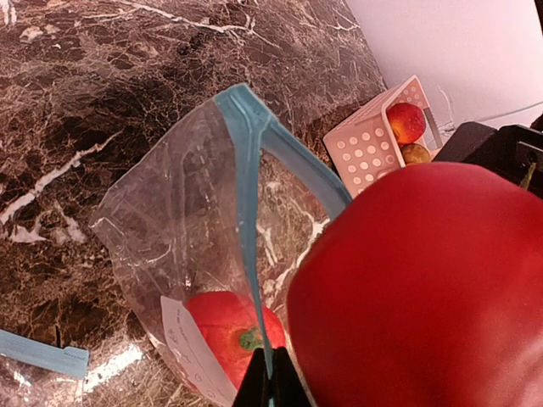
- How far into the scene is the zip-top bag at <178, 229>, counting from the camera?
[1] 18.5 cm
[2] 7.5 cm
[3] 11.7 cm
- 1
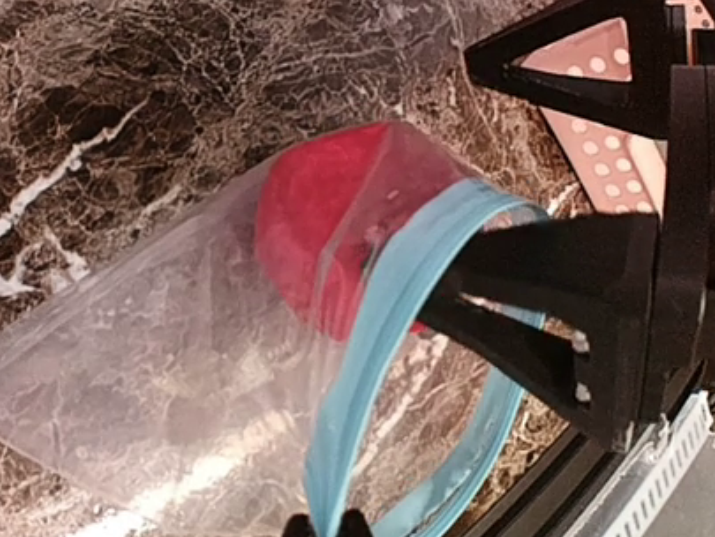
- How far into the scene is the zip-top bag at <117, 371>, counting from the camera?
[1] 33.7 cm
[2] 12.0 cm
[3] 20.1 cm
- 3
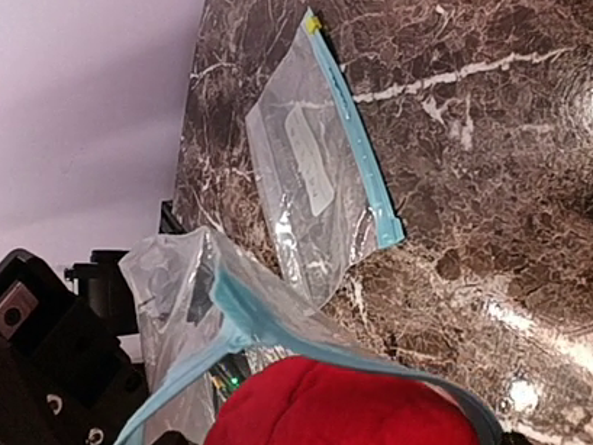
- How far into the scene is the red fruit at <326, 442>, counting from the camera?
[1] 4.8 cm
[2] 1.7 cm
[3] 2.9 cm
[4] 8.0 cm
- 4
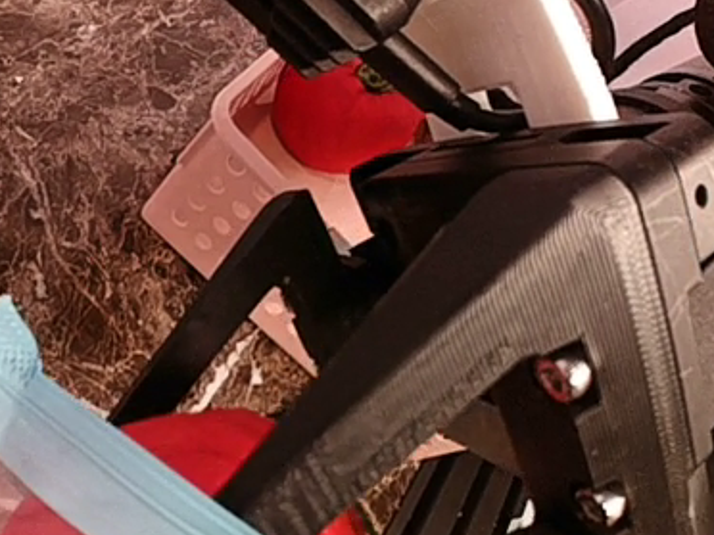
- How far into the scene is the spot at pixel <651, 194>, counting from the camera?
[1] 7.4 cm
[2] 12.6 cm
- 1
